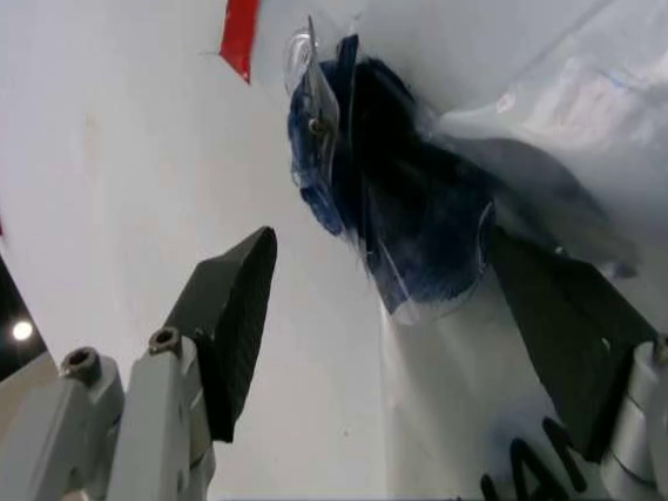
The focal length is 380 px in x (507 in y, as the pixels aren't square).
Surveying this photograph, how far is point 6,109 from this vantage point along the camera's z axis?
522mm

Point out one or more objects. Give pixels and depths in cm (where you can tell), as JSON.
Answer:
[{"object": "small hook", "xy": [305, 74]}, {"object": "dark blue knot", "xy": [411, 214], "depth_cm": 14.0}]

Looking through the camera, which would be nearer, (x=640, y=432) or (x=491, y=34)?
(x=640, y=432)

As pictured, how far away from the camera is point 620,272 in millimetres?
106

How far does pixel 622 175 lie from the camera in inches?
3.69

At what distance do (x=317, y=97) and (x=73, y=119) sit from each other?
35.4 cm

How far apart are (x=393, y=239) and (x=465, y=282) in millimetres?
28

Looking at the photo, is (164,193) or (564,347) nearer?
(564,347)

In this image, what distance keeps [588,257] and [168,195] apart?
278 millimetres

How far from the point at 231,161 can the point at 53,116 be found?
31.2 centimetres

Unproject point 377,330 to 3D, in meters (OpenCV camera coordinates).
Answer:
(0.022, 0.029, 0.190)

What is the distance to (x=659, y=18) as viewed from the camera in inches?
3.58

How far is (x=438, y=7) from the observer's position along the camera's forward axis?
0.131 meters

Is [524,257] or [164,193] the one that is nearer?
[524,257]

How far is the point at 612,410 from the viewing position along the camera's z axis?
8.4 centimetres

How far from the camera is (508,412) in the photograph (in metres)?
0.143

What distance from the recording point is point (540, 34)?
11.3 cm

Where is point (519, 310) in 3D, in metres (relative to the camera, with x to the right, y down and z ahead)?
(0.055, 0.013, 0.111)
